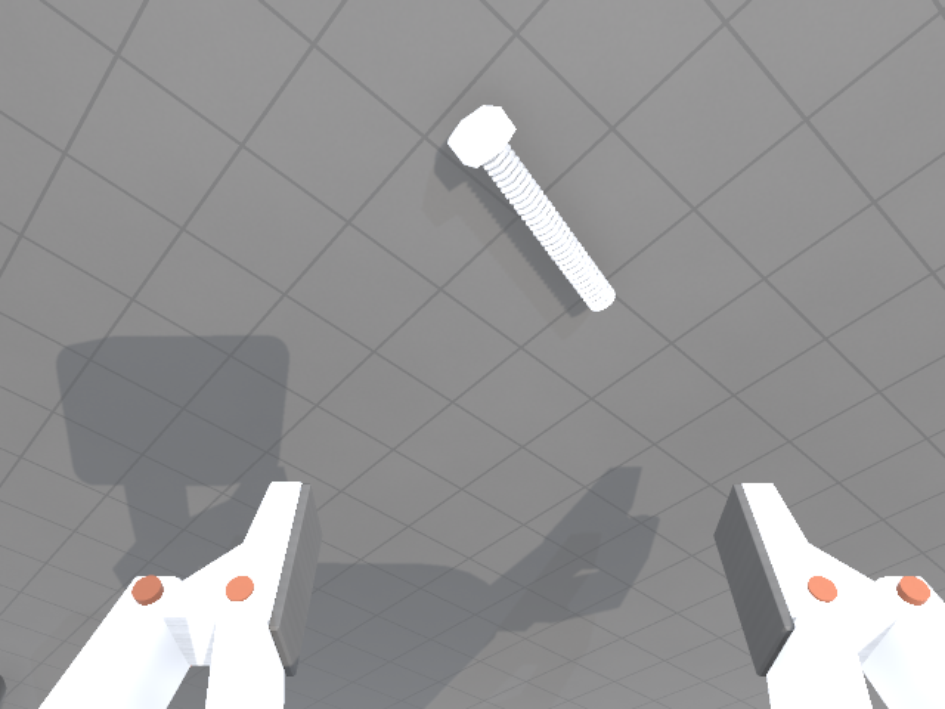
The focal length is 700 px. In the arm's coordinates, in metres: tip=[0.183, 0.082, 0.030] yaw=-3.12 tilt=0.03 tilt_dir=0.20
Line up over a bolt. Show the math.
Bolt: at (526, 194)
Going straight down, the gripper lands at: (516, 399)
Error right in the picture ≈ -0.001 m
Error up in the picture ≈ 0.056 m
Picture right, in the arm's axes = (cos(yaw), sin(yaw)) = (cos(-3.12), sin(-3.12)) = (-1.000, -0.022)
Picture up, in the arm's axes = (-sin(yaw), cos(yaw)) = (0.022, -1.000)
Move = error right * picture right + error up * picture up = -0.001 * (-1.000, -0.022) + 0.056 * (0.022, -1.000) = (0.002, -0.056) m
Goal = tip + move = (0.183, 0.082) + (0.002, -0.056) = (0.185, 0.026) m
Distance to move = sqrt(0.002^2 + (-0.056)^2) = 0.056 m
Lined up already (within 0.02 m)? 0.056 >= 0.02, so no
